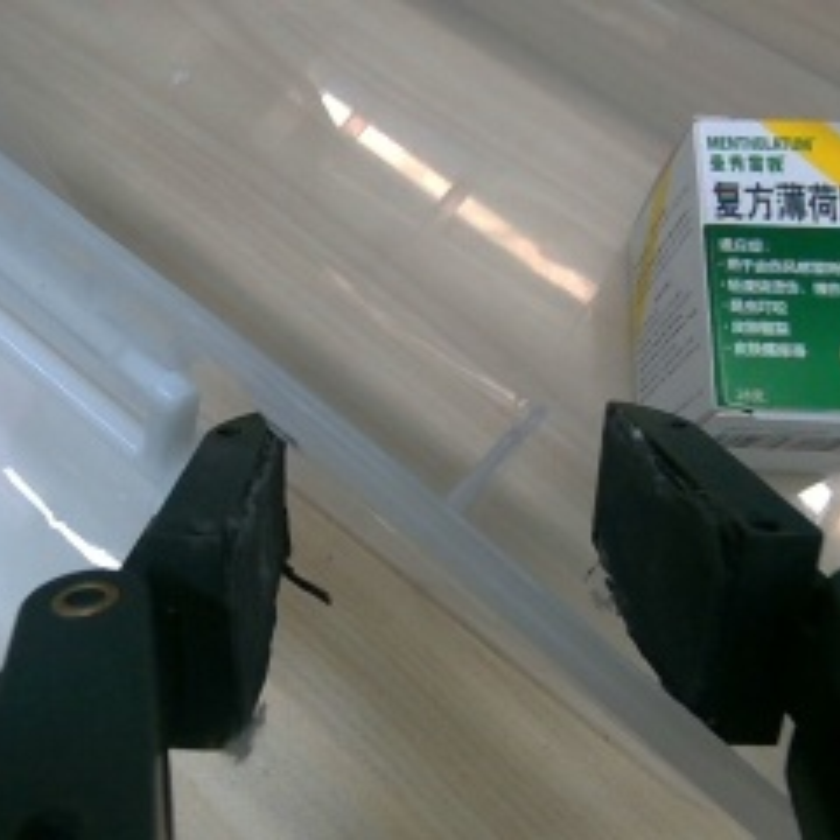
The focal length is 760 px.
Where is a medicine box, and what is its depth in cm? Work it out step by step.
Position in the image: (806, 292)
Endpoints: (806, 120), (806, 467)
Size in pixels = 467 - 120 = 347 px
Real size ≈ 6.8 cm
Depth = focal length × real size / size in pixels = 760 × 6.8 / 347 = 14.9 cm
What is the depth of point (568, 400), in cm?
18.5
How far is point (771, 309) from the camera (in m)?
0.137
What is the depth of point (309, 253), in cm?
19.9
